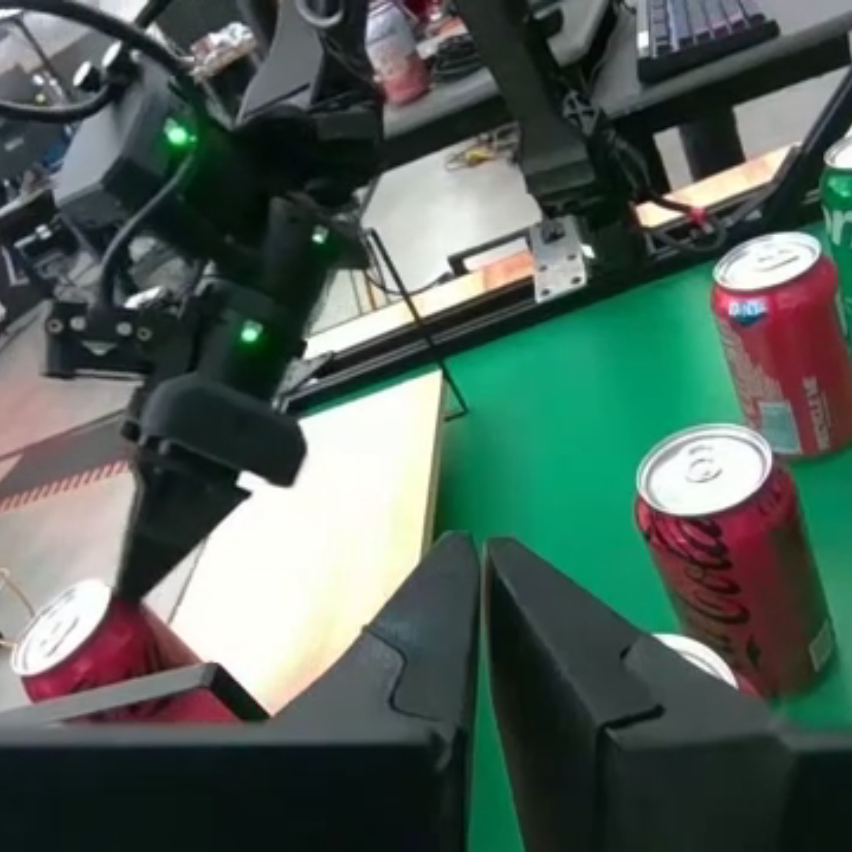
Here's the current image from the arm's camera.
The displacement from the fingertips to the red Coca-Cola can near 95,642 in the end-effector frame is 15.1cm to the left, 14.9cm down and 19.2cm forward.
